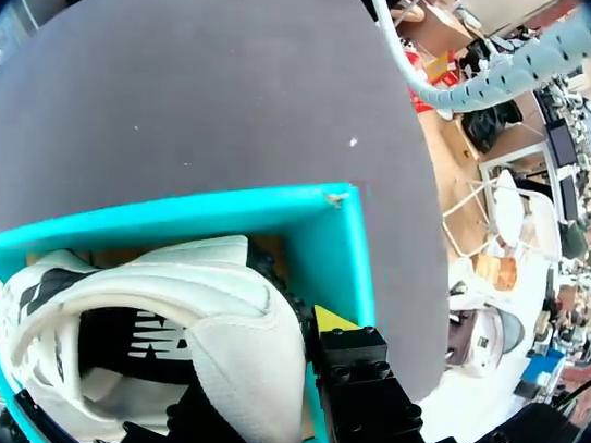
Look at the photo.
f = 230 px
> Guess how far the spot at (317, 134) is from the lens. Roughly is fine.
The spot at (317, 134) sits 25 cm from the camera.
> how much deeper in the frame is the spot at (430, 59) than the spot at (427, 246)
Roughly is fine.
The range offset of the spot at (430, 59) beyond the spot at (427, 246) is 113 cm.
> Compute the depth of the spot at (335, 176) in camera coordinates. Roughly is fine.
The camera is separated from the spot at (335, 176) by 25 cm.
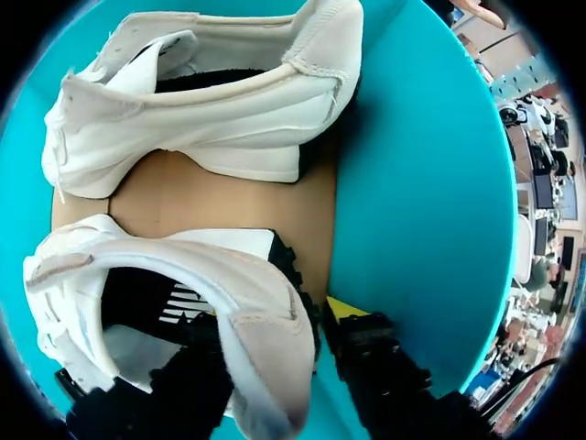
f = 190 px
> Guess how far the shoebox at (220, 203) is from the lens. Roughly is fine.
The shoebox at (220, 203) sits 14 cm from the camera.
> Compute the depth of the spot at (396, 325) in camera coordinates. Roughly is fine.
The camera is separated from the spot at (396, 325) by 7 cm.
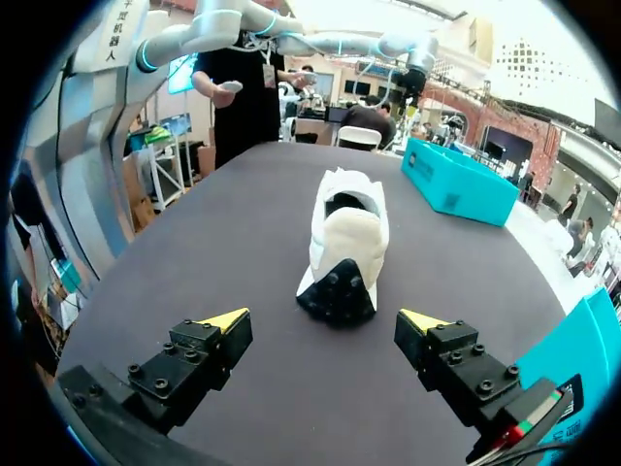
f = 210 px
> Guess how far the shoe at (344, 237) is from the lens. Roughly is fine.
The shoe at (344, 237) sits 17 cm from the camera.
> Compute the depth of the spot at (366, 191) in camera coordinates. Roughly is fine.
The camera is separated from the spot at (366, 191) by 23 cm.
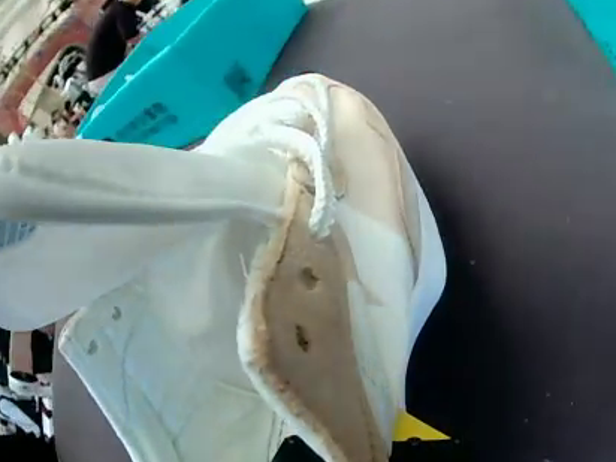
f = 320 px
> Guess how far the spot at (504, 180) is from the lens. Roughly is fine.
The spot at (504, 180) sits 19 cm from the camera.
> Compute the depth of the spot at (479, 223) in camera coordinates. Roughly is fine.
The camera is separated from the spot at (479, 223) by 19 cm.
